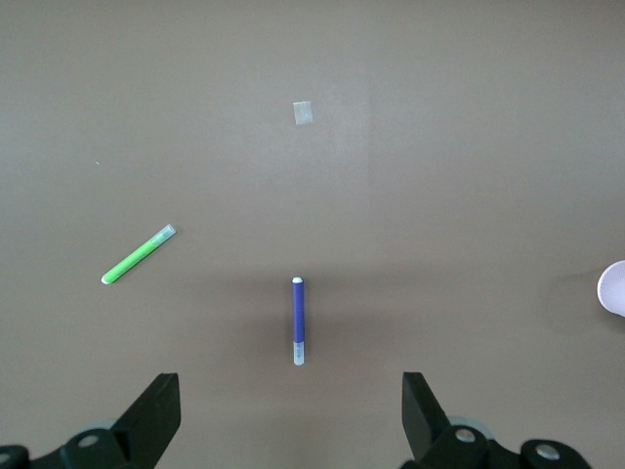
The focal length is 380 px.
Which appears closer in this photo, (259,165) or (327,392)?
(259,165)

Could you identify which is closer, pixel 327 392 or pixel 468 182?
pixel 468 182

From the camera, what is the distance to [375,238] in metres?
0.545

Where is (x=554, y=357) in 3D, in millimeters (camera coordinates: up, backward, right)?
(-179, -566, 360)

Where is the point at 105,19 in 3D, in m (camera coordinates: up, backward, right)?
(0.297, -0.507, -0.283)

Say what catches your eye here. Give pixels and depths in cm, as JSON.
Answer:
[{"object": "dark purple pen", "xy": [298, 319], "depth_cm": 55.4}, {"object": "light green pen", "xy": [138, 255], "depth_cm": 54.7}]

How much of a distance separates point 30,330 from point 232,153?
41.4 centimetres

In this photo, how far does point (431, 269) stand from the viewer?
550 mm

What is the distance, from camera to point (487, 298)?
555mm

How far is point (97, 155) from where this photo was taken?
533 mm

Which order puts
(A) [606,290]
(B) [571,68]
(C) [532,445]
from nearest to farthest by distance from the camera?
1. (C) [532,445]
2. (B) [571,68]
3. (A) [606,290]

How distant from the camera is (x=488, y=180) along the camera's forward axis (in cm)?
53.0

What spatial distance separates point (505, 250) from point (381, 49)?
331 millimetres

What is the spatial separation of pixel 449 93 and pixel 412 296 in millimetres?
289

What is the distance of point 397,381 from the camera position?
57.6cm

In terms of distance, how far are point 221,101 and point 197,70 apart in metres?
0.051

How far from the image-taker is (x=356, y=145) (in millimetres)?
526

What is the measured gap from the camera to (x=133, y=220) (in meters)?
0.546
